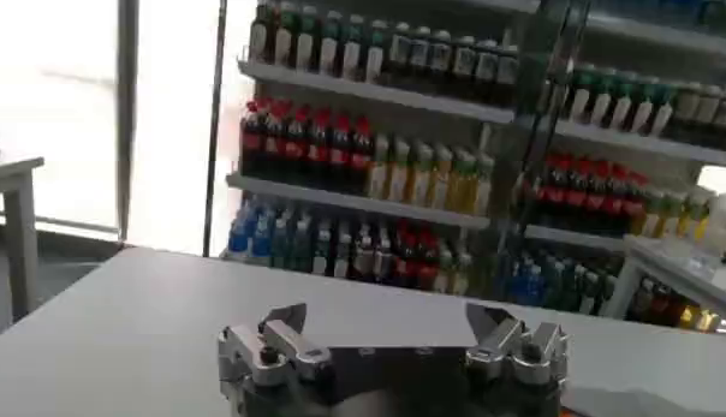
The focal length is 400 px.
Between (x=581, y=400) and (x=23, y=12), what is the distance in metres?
2.454

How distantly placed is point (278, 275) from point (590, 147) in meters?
1.546

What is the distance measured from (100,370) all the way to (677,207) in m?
1.696

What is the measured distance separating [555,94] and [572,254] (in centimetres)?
69.8

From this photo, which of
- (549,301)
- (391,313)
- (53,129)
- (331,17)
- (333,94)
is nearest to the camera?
(391,313)

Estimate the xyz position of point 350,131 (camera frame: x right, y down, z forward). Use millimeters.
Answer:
(-42, -254, 1318)

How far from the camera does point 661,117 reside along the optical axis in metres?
1.322

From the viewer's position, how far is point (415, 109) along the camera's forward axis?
5.299ft

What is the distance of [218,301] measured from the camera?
0.483 m

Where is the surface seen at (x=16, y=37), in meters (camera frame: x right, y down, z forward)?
(-1.568, -0.771, 1.802)

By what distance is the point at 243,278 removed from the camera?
0.544 metres

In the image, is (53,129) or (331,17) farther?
(53,129)

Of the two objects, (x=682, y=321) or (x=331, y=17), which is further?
(x=682, y=321)

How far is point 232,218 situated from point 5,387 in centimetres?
164.0

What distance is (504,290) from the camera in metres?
1.328

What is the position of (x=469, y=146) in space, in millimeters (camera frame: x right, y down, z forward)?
(447, -262, 1669)

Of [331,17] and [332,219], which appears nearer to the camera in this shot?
[331,17]

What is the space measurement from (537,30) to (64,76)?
203.0 cm

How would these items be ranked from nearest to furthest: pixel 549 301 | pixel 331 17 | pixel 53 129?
pixel 331 17, pixel 549 301, pixel 53 129

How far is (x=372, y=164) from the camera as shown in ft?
4.323

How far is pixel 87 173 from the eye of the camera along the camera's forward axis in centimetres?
196.8

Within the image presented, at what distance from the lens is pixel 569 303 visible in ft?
4.741

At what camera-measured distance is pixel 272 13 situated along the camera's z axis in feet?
4.005
